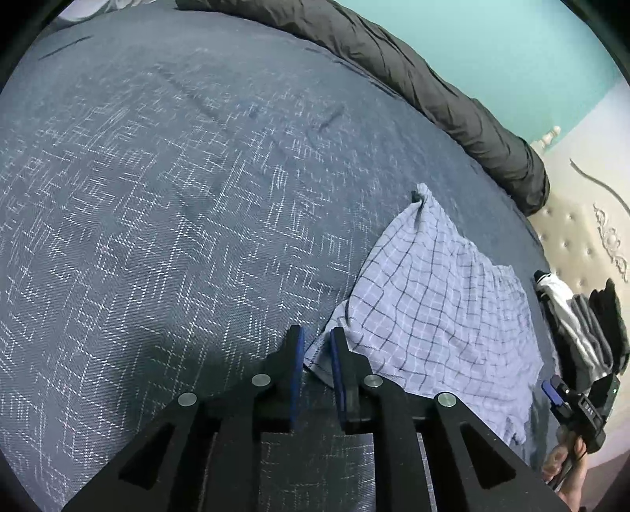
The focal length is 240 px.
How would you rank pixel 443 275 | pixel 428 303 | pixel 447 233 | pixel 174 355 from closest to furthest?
pixel 174 355, pixel 428 303, pixel 443 275, pixel 447 233

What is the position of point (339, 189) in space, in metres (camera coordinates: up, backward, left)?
(0.061, -0.189, -0.019)

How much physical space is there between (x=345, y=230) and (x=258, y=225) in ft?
0.21

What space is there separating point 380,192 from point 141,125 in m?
0.22

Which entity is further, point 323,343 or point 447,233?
point 447,233

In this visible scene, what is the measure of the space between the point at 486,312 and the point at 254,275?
269mm

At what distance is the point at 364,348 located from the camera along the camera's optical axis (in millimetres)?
134

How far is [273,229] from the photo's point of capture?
0.460 ft

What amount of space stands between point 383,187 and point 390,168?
0.05 metres

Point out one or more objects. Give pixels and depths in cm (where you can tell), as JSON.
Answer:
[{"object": "turquoise wall", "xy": [512, 51]}, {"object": "checked shorts", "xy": [441, 315], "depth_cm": 18.1}, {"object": "bed", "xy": [177, 205], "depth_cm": 11.4}, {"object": "tufted cream headboard", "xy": [579, 232]}, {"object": "rolled dark grey duvet", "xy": [414, 79], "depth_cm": 58.9}]

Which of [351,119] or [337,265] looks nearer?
[337,265]

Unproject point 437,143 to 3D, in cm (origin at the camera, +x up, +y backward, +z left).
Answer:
(31.8, -51.7, -32.0)

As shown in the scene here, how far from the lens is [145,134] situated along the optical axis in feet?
0.40

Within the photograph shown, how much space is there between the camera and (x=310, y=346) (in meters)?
0.12

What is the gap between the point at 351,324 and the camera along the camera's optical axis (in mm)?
137

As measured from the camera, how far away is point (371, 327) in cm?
14.3

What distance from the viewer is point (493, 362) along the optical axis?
0.657 feet

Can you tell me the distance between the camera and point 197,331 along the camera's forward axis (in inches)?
3.73
